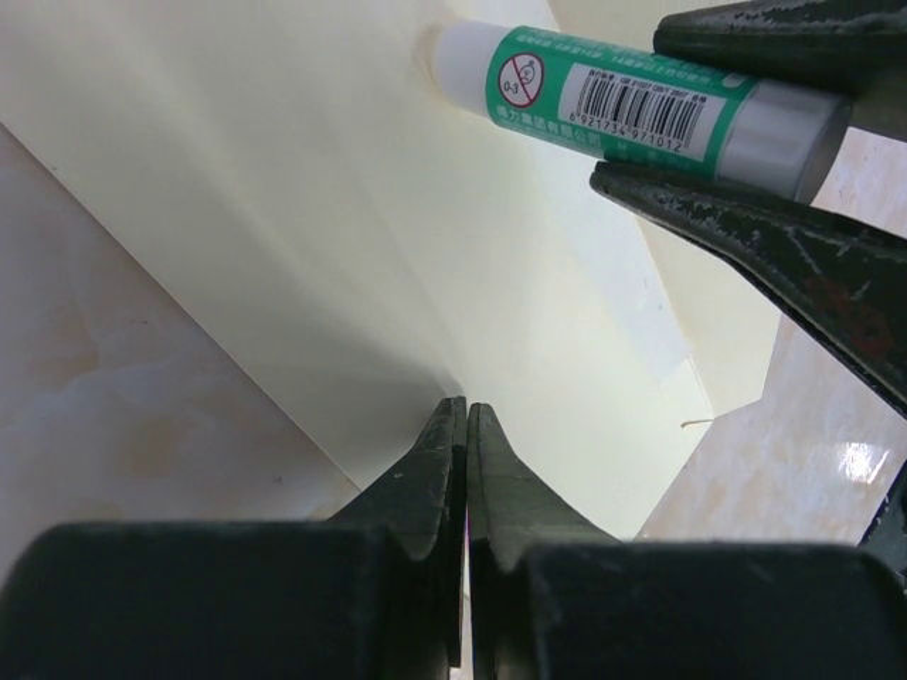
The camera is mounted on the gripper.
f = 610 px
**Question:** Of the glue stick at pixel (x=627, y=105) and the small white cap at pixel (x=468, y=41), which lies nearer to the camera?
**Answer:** the glue stick

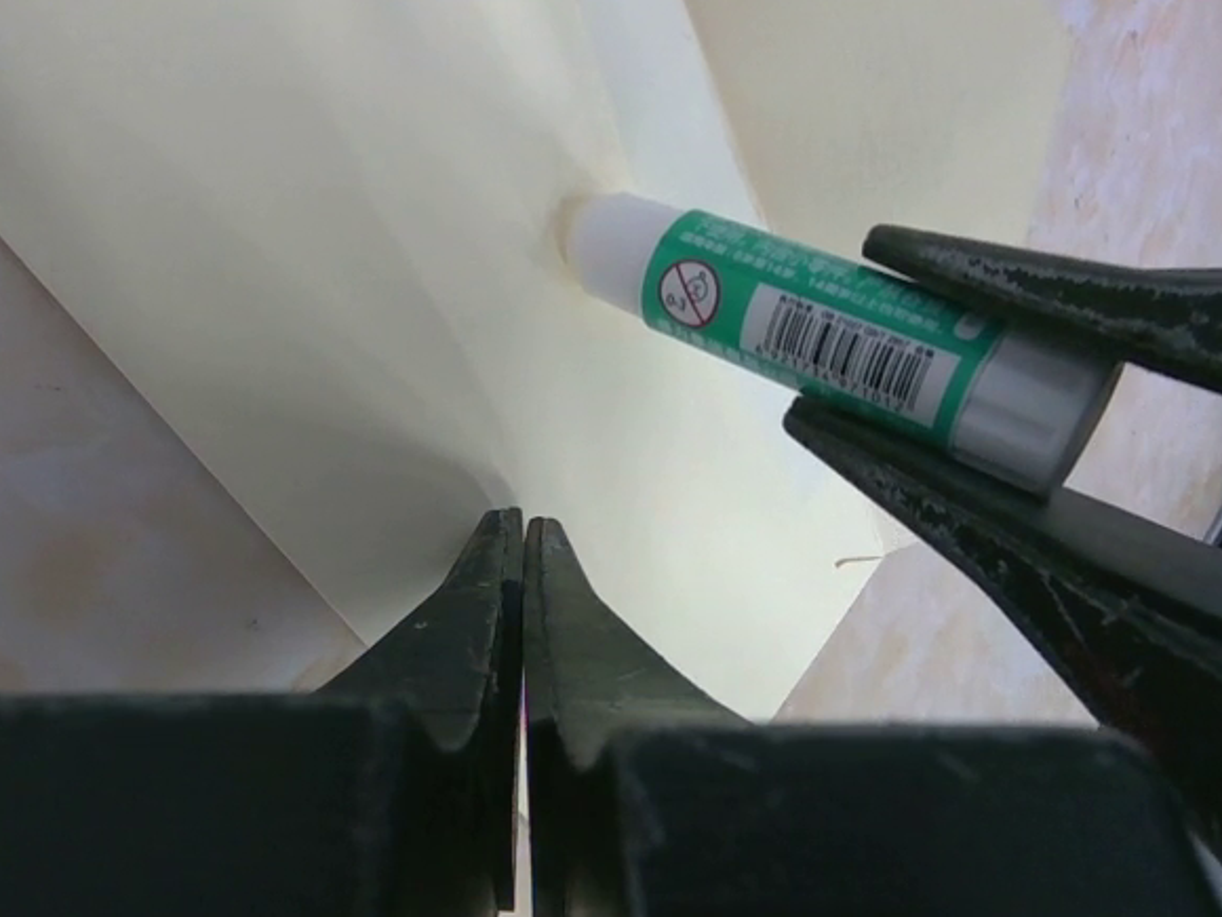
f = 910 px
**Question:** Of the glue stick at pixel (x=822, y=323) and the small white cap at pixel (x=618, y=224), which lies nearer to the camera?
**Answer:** the glue stick

